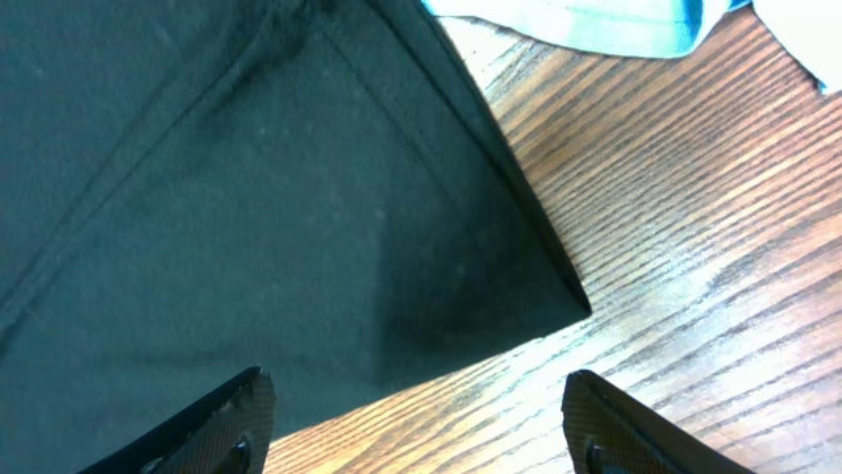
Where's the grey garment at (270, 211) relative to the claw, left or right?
Left
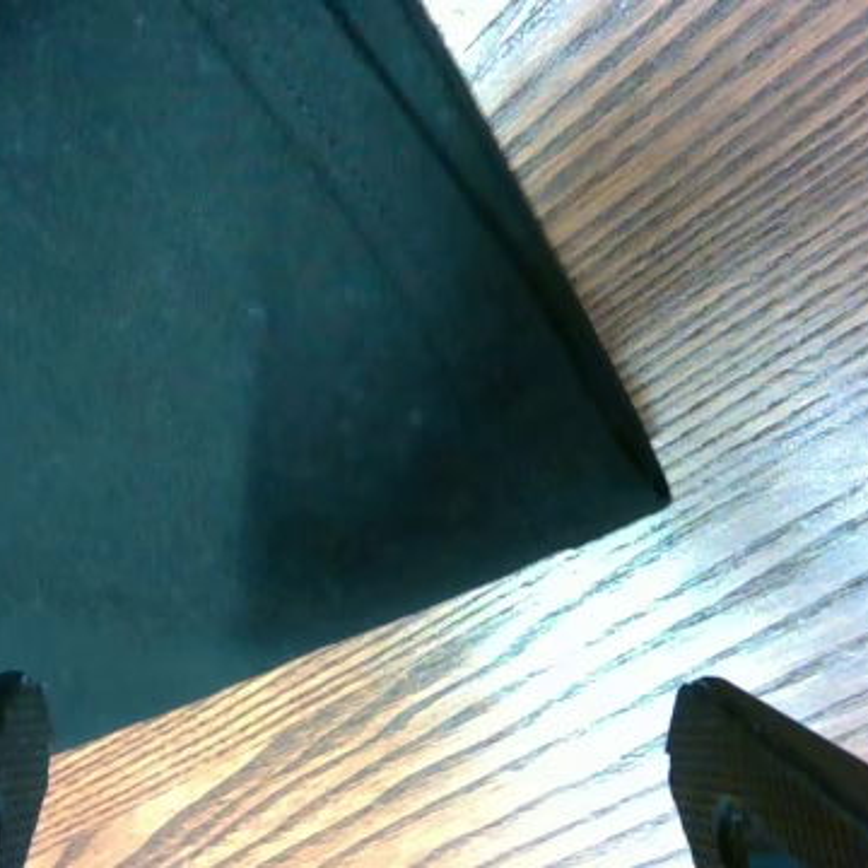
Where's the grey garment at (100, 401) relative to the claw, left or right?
Left
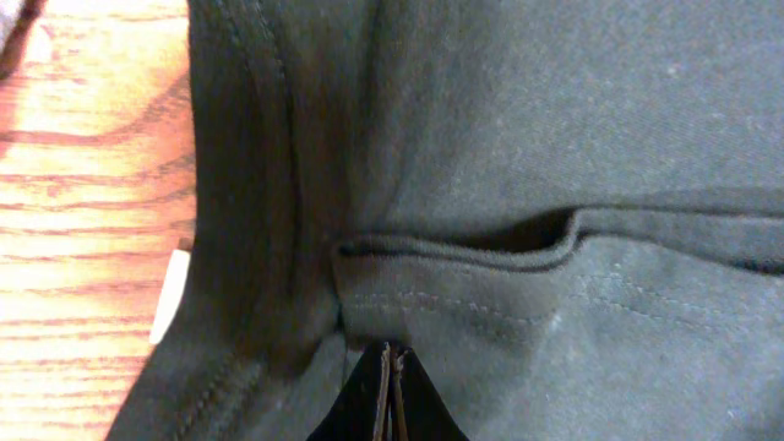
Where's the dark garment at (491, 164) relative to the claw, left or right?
Right
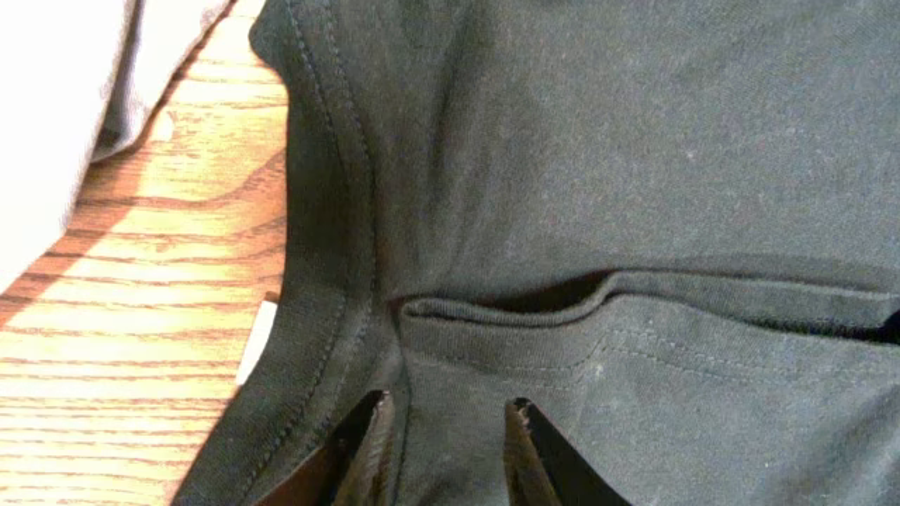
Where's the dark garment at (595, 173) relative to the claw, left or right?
Right
